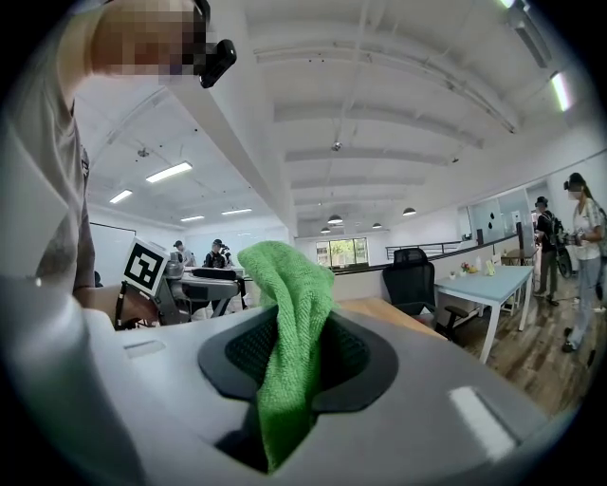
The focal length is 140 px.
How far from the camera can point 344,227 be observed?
7503 millimetres

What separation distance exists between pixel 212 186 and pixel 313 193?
149.68 inches

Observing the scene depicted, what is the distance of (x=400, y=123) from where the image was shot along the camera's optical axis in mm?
2088

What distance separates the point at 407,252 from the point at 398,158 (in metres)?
3.94

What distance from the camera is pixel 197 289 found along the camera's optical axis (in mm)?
179

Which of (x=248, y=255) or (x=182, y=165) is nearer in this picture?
(x=248, y=255)

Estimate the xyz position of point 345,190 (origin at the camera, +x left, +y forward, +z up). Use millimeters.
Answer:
(-1784, 5630, 2012)

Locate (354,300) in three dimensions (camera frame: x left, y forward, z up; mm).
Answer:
(-463, 1186, -552)

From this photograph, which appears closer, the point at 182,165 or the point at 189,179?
the point at 182,165

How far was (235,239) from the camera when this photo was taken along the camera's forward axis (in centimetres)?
601.0

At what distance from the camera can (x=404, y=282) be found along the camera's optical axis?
1121 millimetres

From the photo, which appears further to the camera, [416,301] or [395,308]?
[416,301]

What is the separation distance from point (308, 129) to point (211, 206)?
5.47 metres

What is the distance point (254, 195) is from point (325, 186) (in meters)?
2.84

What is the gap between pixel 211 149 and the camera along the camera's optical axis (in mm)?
2739

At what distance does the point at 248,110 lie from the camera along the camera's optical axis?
1.23m

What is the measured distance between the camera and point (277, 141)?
2988 millimetres
